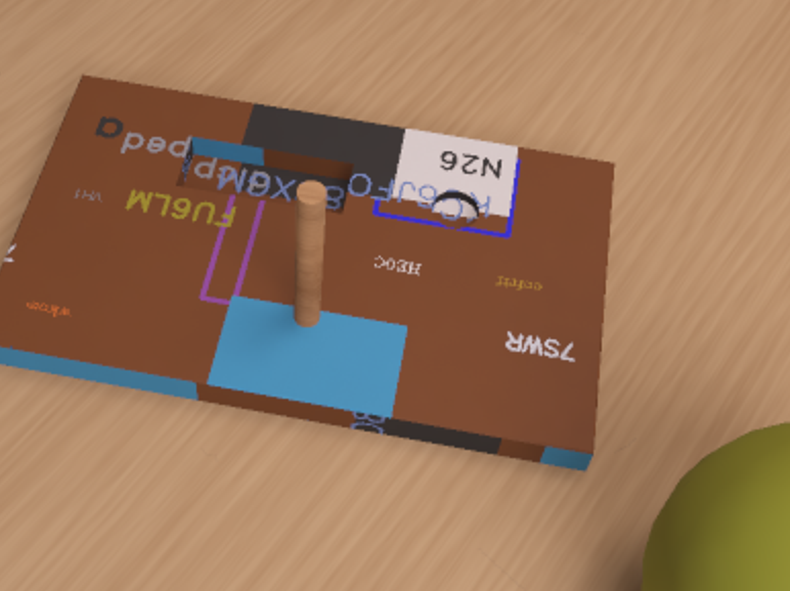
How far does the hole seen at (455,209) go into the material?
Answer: 0.3 centimeters
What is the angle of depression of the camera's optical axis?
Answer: 55°
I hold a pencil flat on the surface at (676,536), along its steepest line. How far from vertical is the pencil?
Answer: 20°
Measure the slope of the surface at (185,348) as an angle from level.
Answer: 0°
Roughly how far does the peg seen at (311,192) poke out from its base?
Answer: 4.9 centimeters
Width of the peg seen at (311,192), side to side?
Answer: 0.7 centimeters
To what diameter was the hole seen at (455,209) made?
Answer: 1.3 centimeters
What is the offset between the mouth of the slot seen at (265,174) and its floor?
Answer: 0.7 centimeters
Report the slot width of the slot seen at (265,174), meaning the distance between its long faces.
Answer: 1.8 centimeters
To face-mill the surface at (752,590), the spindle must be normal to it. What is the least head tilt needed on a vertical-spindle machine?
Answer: 49°
